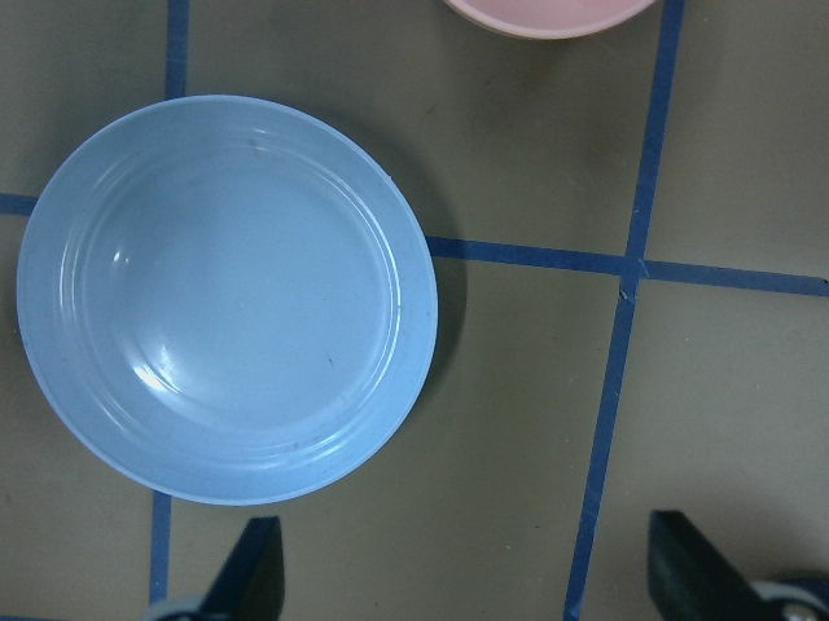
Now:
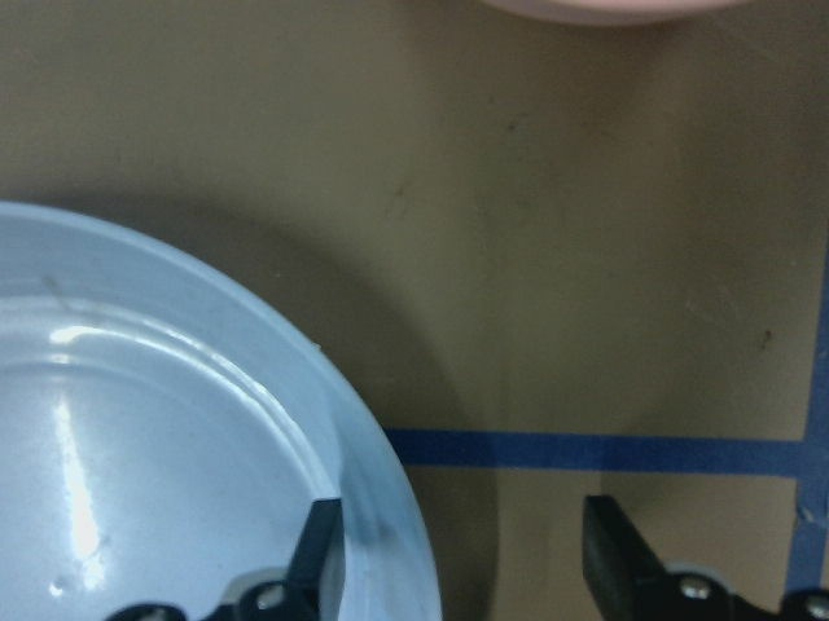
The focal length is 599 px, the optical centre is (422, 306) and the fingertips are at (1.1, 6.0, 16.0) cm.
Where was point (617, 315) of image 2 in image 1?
[533, 183]
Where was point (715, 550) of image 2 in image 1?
[577, 312]
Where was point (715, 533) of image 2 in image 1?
[577, 302]
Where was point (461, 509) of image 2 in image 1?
[449, 279]
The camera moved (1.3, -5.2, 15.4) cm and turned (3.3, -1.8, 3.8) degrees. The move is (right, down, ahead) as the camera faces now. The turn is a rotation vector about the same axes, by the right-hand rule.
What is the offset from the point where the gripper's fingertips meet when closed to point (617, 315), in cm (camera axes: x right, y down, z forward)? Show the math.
Match in image 1: (533, 183)
Lens distortion: small
With the camera's turn undone = (533, 183) rotated by (-3.3, 1.8, -3.8) degrees = (544, 210)
Shift in y = 210 - 315 = -105 px
Pixels from centre = 210 - 306 = -96 px
Depth = (focal length * move down - pixels from centre * move ahead) / shift = (599 * (-5.2) - (-96) * 15.4) / (-105) = (-3114.8 - (-1478.4)) / (-105) = -1636.4 / (-105) = 15.6 cm
Right of the camera = (x - centre x) * depth / focal length = (617 - 422) * 15.6 / 599 = 5.1 cm
Down from the camera = (y - centre y) * depth / focal length = (315 - 306) * 15.6 / 599 = 0.2 cm
From the fingertips = (right, down, depth) - fingertips = (5.1, 0.2, 15.6) - (1.1, 6.0, 16.0) = (4.0, -5.8, -0.4) cm
Is that point where the fingertips would close? no
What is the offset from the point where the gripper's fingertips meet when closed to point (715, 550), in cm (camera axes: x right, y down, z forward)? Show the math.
Match in image 1: (577, 312)
Lens distortion: small
With the camera's turn undone = (577, 312) rotated by (-3.3, 1.8, -3.8) degrees = (599, 336)
Shift in y = 336 - 550 = -214 px
Pixels from centre = 336 - 306 = 30 px
Depth = (focal length * move down - pixels from centre * move ahead) / shift = (599 * (-5.2) - 30 * 15.4) / (-214) = (-3114.8 - 462) / (-214) = -3576.8 / (-214) = 16.7 cm
Right of the camera = (x - centre x) * depth / focal length = (715 - 422) * 16.7 / 599 = 8.2 cm
Down from the camera = (y - centre y) * depth / focal length = (550 - 306) * 16.7 / 599 = 6.8 cm
From the fingertips = (right, down, depth) - fingertips = (8.2, 6.8, 16.7) - (1.1, 6.0, 16.0) = (7.1, 0.8, 0.7) cm
Is that point where the fingertips would close? no
